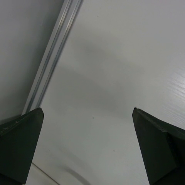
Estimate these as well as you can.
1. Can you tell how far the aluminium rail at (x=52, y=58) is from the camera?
30.7cm or so.
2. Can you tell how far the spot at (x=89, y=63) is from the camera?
26.7cm or so.
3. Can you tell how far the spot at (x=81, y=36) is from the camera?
26.6cm or so.
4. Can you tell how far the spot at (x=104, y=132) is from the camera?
27.3cm or so.
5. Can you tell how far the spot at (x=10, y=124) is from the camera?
10.1cm or so.
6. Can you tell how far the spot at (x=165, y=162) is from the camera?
8.1cm or so.
